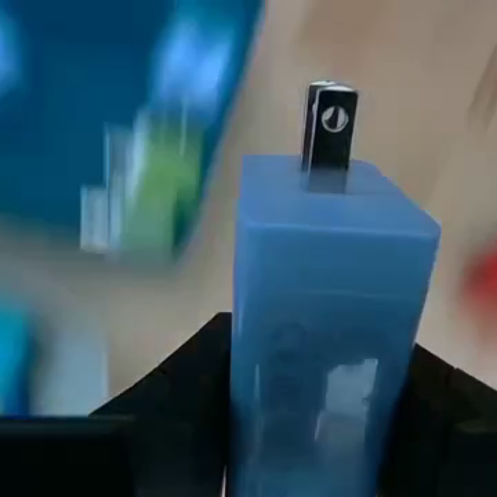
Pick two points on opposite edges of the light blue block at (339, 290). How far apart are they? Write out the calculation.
Actual size ≈ 2.8 cm
Opposite edges: (234, 287), (426, 293)
Apparent size = √((426 - 234)² + (293 - 287)²) = 192 px
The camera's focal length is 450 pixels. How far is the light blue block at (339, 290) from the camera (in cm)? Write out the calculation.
Distance = focal length × actual size / apparent size = 450 × 2.8 / 192 = 6.6 cm
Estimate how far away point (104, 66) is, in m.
0.295
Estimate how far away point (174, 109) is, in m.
0.277
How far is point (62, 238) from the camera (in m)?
0.261
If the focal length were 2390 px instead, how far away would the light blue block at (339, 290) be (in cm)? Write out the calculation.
Distance = focal length × actual size / apparent size = 2390 × 2.8 / 192 = 34.9 cm
